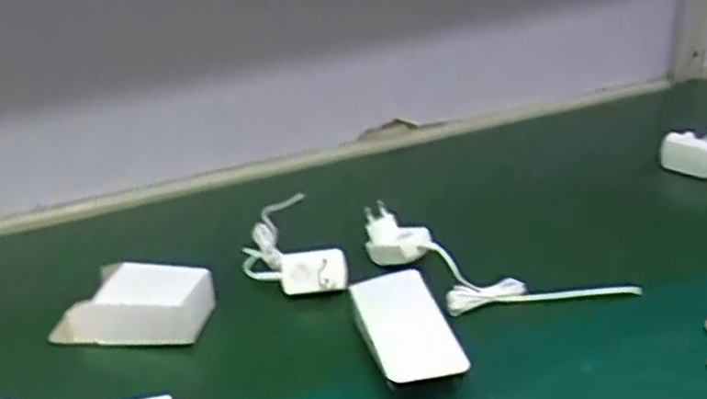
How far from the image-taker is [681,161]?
87.7 centimetres

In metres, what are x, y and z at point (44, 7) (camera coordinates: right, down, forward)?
(-0.395, -0.245, 0.924)

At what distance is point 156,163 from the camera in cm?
104.6

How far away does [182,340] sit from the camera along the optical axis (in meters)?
0.65

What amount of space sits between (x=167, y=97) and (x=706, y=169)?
2.275 feet

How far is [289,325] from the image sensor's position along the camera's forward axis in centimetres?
68.3

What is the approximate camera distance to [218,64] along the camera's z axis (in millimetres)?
903

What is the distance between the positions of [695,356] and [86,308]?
53.7 cm

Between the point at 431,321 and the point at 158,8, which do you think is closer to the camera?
the point at 431,321

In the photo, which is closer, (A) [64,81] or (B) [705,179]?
(B) [705,179]

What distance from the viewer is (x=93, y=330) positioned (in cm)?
67.1

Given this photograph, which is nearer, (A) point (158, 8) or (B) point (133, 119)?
(A) point (158, 8)

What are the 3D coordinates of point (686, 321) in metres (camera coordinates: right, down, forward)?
(0.297, 0.109, 0.646)

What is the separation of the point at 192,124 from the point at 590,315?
1.946 ft

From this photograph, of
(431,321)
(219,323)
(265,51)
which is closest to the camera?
(431,321)

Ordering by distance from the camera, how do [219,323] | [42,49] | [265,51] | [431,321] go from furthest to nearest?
[42,49], [265,51], [219,323], [431,321]

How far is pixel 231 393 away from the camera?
24.76 inches

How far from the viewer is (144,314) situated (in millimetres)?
655

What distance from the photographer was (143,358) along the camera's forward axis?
2.137ft

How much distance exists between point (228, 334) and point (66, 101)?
1.674 feet

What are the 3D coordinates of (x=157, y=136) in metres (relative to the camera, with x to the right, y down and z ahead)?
(-0.278, -0.089, 1.025)

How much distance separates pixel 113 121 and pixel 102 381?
47.7 cm

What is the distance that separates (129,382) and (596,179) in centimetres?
67.8
